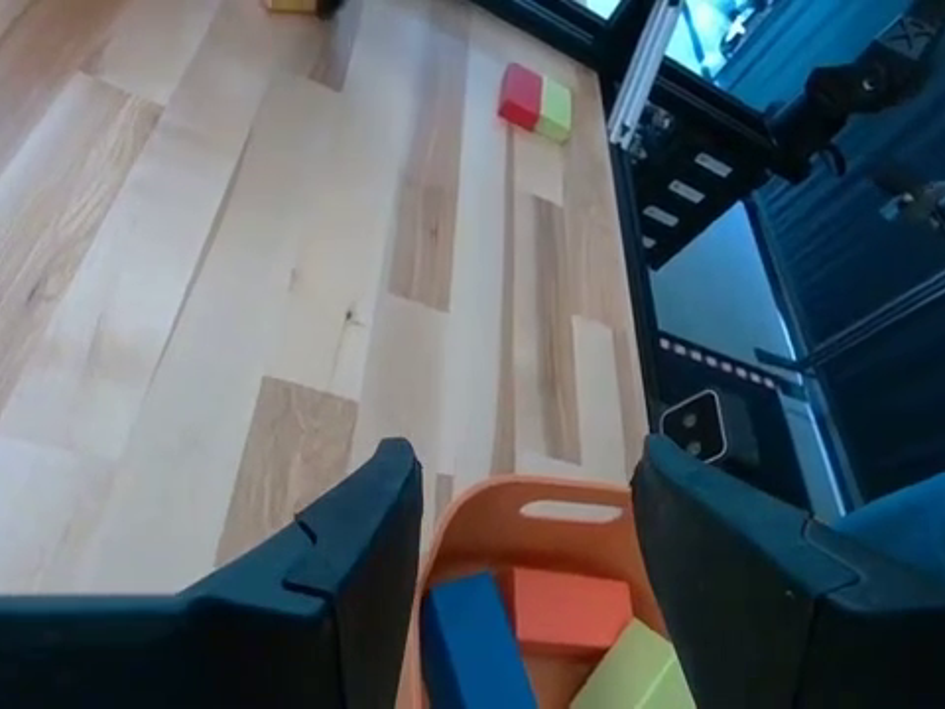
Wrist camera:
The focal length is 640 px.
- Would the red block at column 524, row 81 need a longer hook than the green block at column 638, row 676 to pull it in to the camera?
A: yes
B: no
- A
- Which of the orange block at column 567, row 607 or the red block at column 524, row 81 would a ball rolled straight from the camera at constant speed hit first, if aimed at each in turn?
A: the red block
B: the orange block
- B
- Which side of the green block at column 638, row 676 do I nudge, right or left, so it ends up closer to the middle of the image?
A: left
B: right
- B
